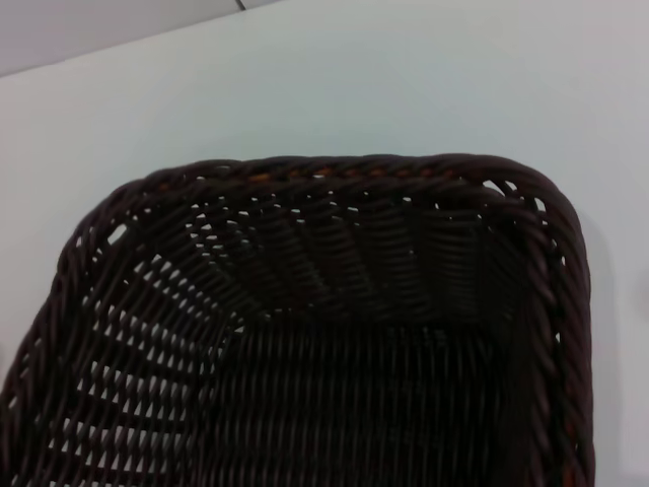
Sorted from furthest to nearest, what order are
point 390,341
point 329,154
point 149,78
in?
point 149,78
point 329,154
point 390,341

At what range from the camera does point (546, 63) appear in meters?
0.329

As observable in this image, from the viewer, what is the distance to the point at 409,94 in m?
0.354

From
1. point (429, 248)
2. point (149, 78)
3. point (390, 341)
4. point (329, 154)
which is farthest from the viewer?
point (149, 78)

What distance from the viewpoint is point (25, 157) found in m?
0.459

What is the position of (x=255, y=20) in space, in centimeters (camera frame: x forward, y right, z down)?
(43.8, -5.4, -15.9)

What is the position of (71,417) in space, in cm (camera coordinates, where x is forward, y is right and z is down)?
(24.1, -10.1, 6.7)

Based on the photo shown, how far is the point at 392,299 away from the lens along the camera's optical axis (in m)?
0.274

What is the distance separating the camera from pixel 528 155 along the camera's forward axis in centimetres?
30.7

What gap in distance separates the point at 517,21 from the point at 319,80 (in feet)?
0.394

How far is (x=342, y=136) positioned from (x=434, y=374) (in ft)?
0.505

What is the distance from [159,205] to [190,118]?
180 millimetres

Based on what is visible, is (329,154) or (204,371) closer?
(204,371)

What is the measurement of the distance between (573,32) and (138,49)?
0.313 m

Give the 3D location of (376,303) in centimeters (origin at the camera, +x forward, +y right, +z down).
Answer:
(28.0, 2.1, 2.7)

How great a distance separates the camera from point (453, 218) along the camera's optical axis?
216mm

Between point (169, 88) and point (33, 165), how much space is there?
116 millimetres

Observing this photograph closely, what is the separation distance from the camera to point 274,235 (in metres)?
0.252

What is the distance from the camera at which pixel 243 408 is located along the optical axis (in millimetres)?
290

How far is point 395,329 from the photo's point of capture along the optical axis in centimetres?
28.5

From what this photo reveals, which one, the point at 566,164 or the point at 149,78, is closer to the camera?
the point at 566,164

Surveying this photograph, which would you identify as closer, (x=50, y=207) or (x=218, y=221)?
(x=218, y=221)

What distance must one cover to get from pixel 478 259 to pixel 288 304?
108 mm
